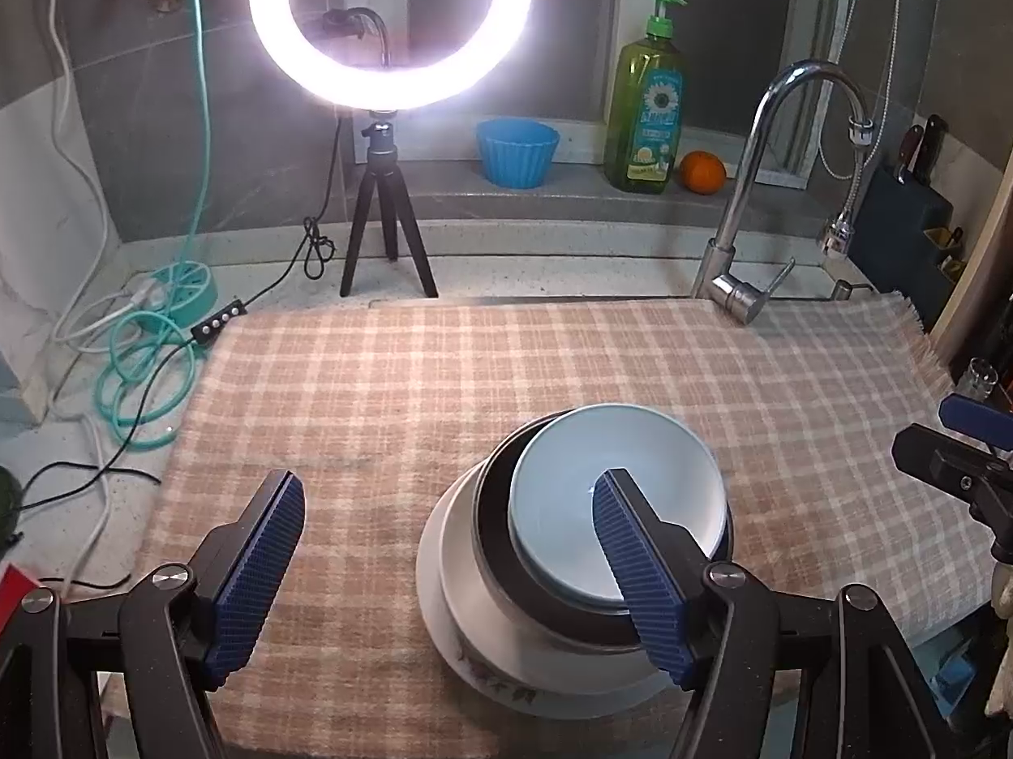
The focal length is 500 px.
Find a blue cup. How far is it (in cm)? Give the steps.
Pixel: (517, 152)
Opposite edges: (478, 153), (555, 153)
Span in pixels = 555 - 478 = 77 px
Real span: about 9.7 cm
Depth = focal length * real span / span in pixels = 500 * 9.7 / 77 = 63.0 cm
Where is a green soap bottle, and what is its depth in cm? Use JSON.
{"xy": [647, 107], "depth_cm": 54.2}
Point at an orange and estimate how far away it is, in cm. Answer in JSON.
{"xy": [702, 172], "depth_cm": 61.8}
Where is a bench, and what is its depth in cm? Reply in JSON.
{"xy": [540, 261], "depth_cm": 64.9}
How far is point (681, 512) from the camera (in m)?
0.217
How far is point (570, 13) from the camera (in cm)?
56.7
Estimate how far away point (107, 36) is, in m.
0.414
